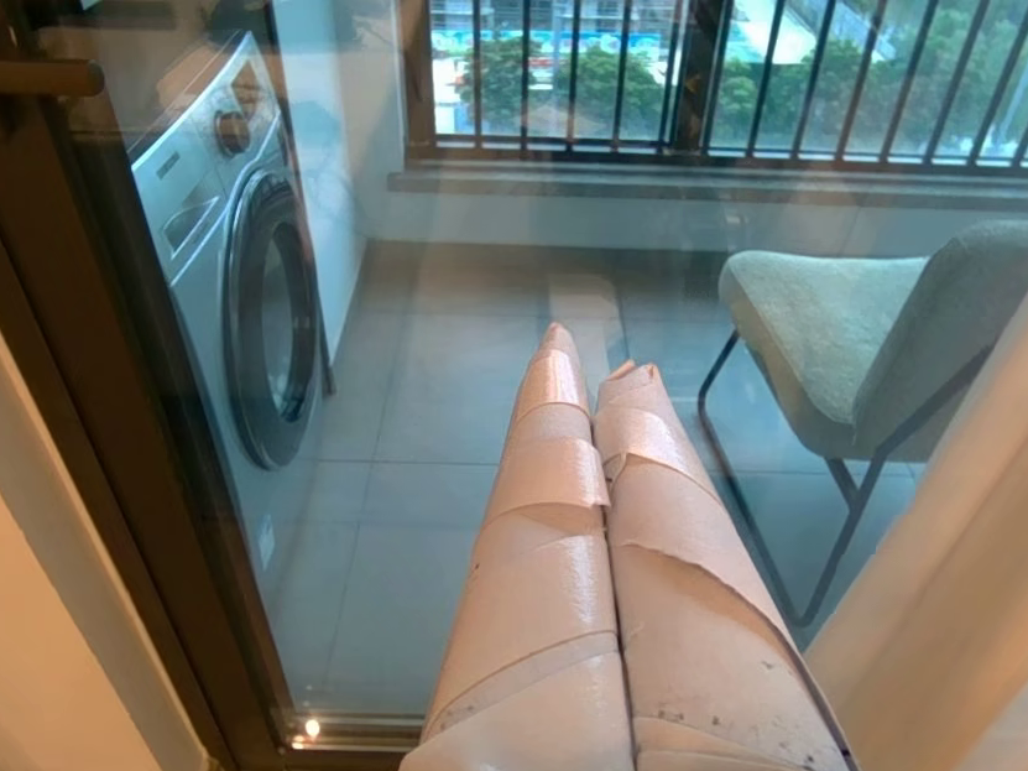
Estimate the camera's range to the silver washing machine at pixel x=214, y=175. (in inches) A rough figure will do. 23 inches
width check, the silver washing machine at pixel x=214, y=175 vs 3.4 inches: is it wider yes
